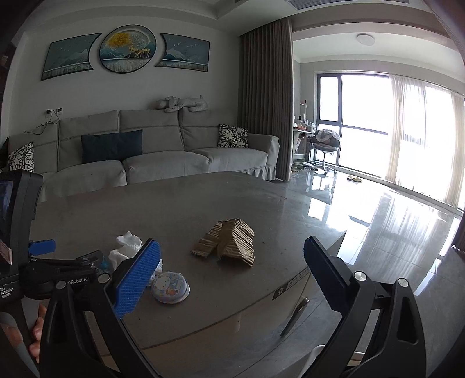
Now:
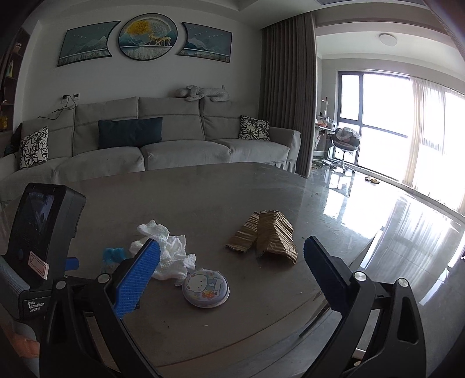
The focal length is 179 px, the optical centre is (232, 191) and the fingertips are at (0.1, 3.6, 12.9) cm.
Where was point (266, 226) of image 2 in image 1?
[226, 233]
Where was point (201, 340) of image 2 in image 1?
[165, 329]
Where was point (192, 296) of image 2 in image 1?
[158, 293]
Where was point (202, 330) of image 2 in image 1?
[166, 321]
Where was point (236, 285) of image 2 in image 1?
[198, 285]
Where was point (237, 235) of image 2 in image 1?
[200, 242]
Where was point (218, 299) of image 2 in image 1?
[179, 296]
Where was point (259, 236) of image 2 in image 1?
[219, 242]
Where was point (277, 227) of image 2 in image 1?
[235, 234]
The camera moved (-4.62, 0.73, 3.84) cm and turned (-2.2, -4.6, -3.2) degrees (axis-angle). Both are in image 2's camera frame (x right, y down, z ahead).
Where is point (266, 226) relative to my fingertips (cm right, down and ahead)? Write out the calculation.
Match in image 1: (226, 233)
Lens distortion: small
Corrected for the turn = (226, 233) rotated by (2.2, 4.6, 3.2) degrees = (238, 226)
Shift in x = 238 - 266 = -28 px
Pixels from centre = 238 - 232 = 6 px
Depth = (focal length * move right - pixels from centre * move ahead) / shift = (179 * (-4.62) - 6 * 3.84) / (-28) = (-826.98 - 23.04) / (-28) = -850.02 / (-28) = 30.4 cm
Right of the camera ≈ 6.1 cm
Down from the camera ≈ 6.0 cm
From the fingertips = (right, down, depth) - fingertips = (6.1, 6.0, 30.4) - (0.1, 3.6, 12.9) = (6.0, 2.4, 17.5) cm
Would the fingertips close on that exact spot? no
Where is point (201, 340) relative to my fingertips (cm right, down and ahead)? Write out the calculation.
Match in image 1: (165, 329)
Lens distortion: too large to triangulate
Estimated depth ≈ 13.2 cm
Right of the camera ≈ -3.1 cm
Down from the camera ≈ 15.0 cm
From the fingertips = (right, down, depth) - fingertips = (-3.1, 15.0, 13.2) - (0.1, 3.6, 12.9) = (-3.2, 11.4, 0.3) cm
Would the fingertips close on that exact spot? no
